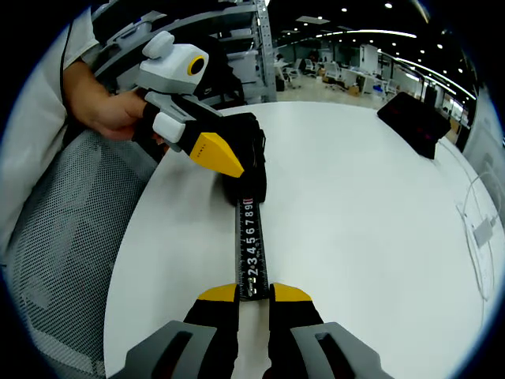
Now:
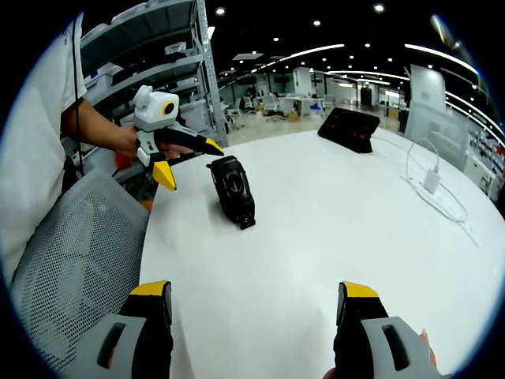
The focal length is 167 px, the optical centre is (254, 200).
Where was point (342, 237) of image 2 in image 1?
[365, 271]
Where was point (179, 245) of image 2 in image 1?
[167, 212]
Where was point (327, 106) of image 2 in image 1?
[390, 91]
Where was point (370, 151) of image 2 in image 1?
[432, 157]
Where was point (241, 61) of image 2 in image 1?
[305, 24]
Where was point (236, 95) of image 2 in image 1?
[297, 56]
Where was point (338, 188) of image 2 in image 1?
[386, 192]
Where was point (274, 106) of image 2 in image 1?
[335, 75]
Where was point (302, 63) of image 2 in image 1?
[370, 41]
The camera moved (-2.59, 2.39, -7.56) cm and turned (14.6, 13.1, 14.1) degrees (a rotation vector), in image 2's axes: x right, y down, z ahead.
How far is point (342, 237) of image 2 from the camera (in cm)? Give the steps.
Same point in image 1: (365, 271)
Lens distortion: too large to triangulate
Estimated depth: about 20.0 cm
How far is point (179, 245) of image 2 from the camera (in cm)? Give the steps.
Same point in image 1: (167, 212)
Lens distortion: too large to triangulate
Estimated depth: about 22.7 cm
